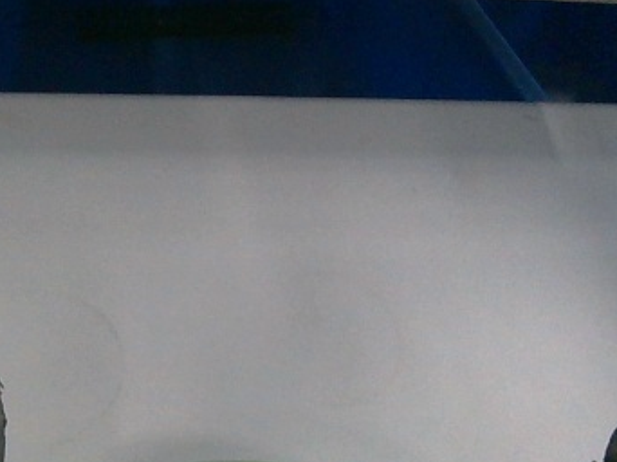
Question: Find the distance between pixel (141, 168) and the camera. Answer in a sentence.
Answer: The distance between the lens and pixel (141, 168) is 280 millimetres.

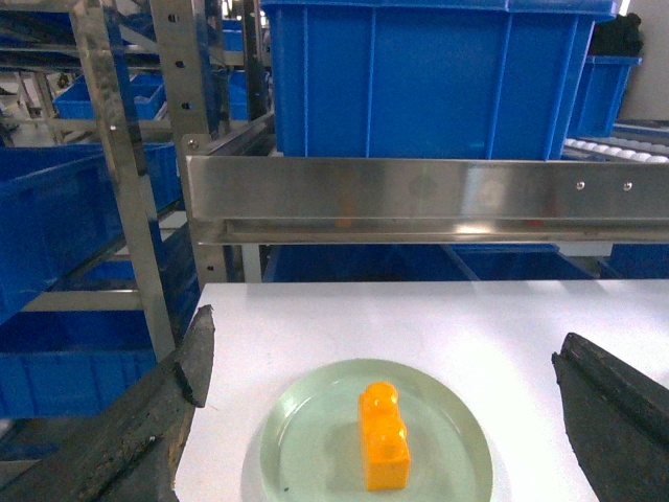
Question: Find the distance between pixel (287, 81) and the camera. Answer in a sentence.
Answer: The distance between the lens and pixel (287, 81) is 424 millimetres.

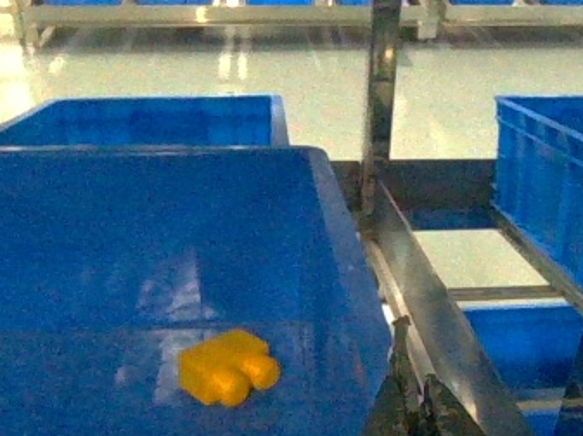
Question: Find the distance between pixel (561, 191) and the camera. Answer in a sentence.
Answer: The distance between the lens and pixel (561, 191) is 807 millimetres.

